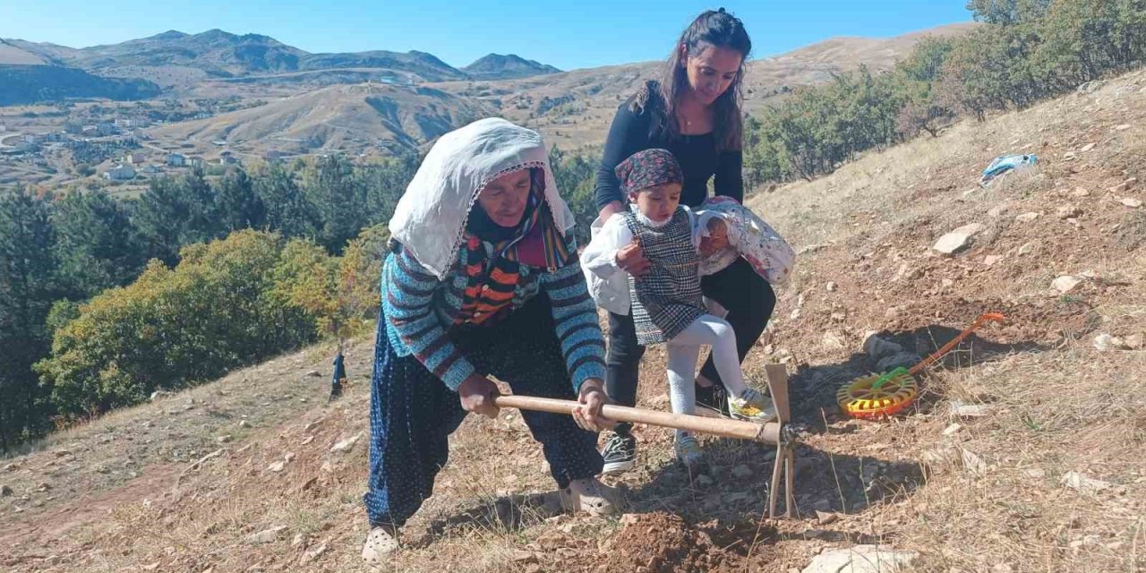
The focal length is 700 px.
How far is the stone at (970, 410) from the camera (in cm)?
269.7
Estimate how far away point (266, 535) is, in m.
3.535
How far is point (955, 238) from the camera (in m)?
4.750
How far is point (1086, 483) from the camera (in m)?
2.076
